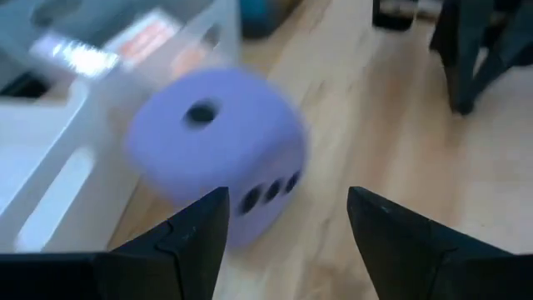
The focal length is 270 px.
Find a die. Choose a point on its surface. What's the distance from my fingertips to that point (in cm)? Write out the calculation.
Where the fingertips would meet: at (293, 199), depth ≈ 11.0 cm
Die: at (215, 137), depth ≈ 12.9 cm
Forward = object depth - fingertip depth = 12.9 - 11.0 = 1.9 cm
Right of the fingertips ≈ -3.5 cm
Down from the fingertips ≈ -2.6 cm
Distance = √(forward² + right² + down²) = √(1.9² + (-3.5)² + (-2.6)²) = 4.8 cm
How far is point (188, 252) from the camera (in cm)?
6.4
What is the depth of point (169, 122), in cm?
13.7
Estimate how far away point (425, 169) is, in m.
0.193
